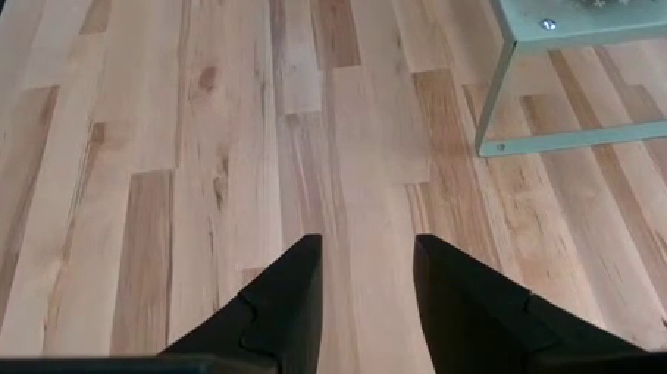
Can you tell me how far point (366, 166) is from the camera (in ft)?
1.33

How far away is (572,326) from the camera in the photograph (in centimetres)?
6.5

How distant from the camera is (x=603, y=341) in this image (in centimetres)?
6.1

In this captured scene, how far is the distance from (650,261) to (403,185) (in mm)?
189

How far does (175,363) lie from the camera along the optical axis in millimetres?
36

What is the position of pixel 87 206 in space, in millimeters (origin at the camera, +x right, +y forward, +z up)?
(-209, 403, -16)

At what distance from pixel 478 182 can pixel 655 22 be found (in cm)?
16.3

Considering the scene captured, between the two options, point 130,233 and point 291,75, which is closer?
point 130,233

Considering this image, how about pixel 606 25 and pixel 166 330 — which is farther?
pixel 166 330

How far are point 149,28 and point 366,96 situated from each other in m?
0.25

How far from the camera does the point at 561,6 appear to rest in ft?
0.96

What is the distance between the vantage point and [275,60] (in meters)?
0.47

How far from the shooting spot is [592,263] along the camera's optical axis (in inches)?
13.90

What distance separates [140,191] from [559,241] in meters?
0.34

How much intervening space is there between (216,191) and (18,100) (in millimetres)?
242

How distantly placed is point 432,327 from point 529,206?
31.6cm

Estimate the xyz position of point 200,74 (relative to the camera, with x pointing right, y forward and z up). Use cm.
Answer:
(-13.1, 46.6, 11.2)

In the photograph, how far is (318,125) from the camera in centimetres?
42.8

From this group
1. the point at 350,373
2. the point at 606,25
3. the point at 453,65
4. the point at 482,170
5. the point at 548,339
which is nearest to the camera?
the point at 548,339

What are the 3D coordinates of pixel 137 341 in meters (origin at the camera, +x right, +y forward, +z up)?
(-0.142, 0.347, -0.112)

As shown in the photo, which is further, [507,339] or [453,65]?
[453,65]

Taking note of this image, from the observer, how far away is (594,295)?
342mm

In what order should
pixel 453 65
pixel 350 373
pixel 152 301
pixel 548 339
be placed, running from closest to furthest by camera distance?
pixel 548 339
pixel 350 373
pixel 152 301
pixel 453 65
